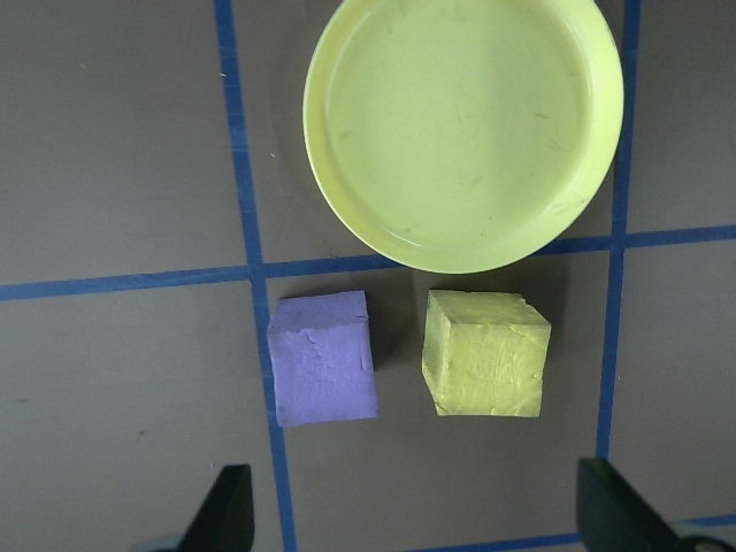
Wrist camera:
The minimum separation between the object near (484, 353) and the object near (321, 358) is 3 cm.
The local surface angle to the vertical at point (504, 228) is 69 degrees.
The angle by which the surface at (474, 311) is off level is 90 degrees.
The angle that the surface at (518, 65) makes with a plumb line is 89 degrees.
